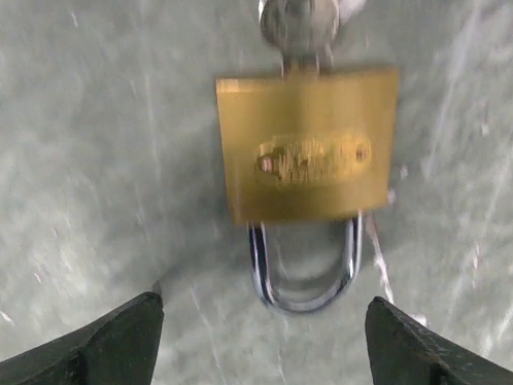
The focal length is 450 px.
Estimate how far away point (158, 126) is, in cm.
12.3
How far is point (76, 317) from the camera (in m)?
0.151
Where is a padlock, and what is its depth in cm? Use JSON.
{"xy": [305, 120], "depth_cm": 11.4}
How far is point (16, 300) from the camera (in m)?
0.143
